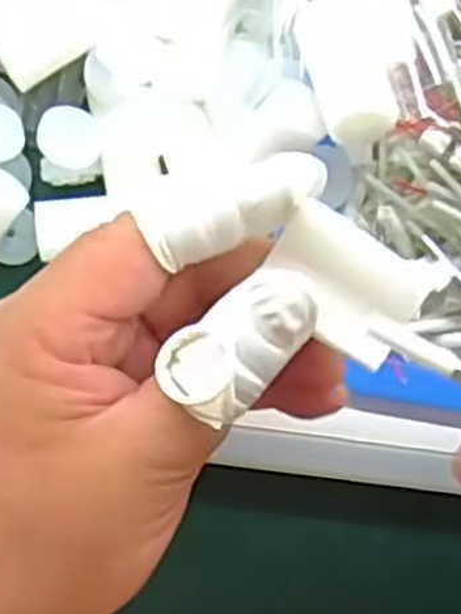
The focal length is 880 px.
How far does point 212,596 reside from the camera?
33.8 centimetres

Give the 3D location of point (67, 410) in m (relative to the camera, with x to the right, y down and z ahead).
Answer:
(-0.039, 0.025, 0.211)

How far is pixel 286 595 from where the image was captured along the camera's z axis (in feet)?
1.113

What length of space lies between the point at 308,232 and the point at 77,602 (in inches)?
4.26

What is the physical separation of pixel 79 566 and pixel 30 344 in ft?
0.179

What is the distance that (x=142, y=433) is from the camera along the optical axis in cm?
21.2

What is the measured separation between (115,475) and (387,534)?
0.537 ft

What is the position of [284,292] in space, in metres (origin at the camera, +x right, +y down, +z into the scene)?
(0.013, -0.003, 0.213)

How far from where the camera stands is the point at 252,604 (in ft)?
1.112

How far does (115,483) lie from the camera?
0.210m

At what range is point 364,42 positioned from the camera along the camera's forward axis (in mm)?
293

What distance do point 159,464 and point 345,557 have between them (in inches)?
6.11

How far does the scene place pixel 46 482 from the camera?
8.17 inches

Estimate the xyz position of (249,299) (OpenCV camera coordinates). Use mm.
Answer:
(5, -1, 215)

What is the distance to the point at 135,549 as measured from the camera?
21.5cm

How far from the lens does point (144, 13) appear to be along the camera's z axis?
11.90 inches
